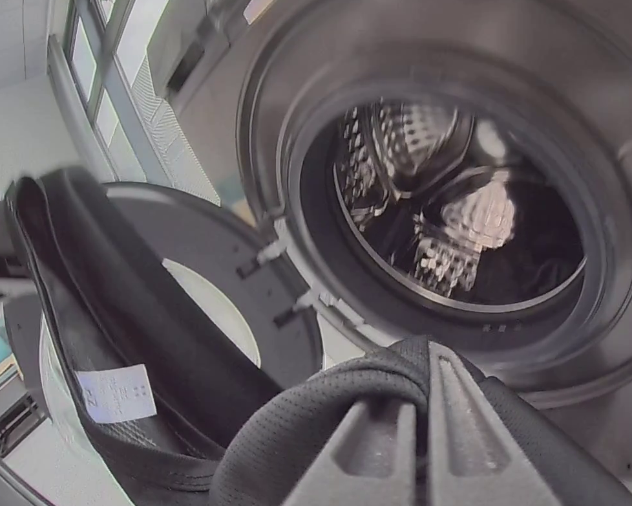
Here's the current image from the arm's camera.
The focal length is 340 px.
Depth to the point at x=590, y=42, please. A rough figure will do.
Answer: 11 centimetres
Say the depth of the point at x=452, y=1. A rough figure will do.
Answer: 15 centimetres
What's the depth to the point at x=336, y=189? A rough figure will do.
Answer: 42 centimetres
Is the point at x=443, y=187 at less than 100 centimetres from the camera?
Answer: yes
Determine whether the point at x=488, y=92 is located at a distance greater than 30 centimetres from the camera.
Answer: no
